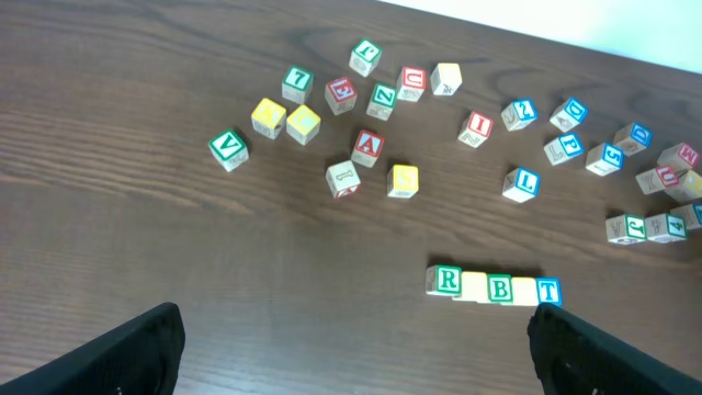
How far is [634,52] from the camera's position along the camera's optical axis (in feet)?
1.892

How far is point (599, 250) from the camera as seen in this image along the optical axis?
46.6 cm

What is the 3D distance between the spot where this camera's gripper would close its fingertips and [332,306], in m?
0.306

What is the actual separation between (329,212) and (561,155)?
0.319 meters

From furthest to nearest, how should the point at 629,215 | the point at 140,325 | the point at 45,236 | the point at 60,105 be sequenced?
the point at 629,215 > the point at 60,105 > the point at 45,236 > the point at 140,325

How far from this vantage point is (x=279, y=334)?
0.371m

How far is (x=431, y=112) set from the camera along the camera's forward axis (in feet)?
1.589

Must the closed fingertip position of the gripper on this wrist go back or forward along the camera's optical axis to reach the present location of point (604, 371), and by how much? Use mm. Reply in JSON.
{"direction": "back", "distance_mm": 29}

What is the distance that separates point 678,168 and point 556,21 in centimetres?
27.7

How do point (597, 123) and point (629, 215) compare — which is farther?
point (597, 123)

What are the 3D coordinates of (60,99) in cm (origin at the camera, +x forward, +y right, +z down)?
(40.5, -33.6, -11.3)

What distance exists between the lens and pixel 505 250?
443 millimetres

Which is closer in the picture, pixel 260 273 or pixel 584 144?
pixel 260 273

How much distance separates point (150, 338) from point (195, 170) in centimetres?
35.5

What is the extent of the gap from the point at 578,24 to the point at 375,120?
36.0 cm

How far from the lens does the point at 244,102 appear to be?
442mm

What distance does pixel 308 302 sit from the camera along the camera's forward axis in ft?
1.266

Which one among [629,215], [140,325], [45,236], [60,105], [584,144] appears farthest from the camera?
[584,144]

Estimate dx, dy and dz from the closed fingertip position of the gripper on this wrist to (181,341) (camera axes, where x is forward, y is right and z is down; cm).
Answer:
(0.1, -4.6, 0.5)

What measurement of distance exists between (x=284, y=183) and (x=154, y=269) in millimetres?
164

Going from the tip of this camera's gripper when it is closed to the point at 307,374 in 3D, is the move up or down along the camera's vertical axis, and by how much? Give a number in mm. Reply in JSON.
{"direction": "down", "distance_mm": 148}

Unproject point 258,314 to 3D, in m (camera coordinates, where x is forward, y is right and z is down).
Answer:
(0.373, -0.100, 0.122)

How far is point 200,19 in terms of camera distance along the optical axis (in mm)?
466

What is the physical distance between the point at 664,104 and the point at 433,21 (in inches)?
15.62

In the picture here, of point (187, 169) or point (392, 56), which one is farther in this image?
point (392, 56)

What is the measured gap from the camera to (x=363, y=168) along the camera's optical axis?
0.443 m

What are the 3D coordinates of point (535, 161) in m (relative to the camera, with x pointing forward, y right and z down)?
(0.490, 0.251, -0.050)
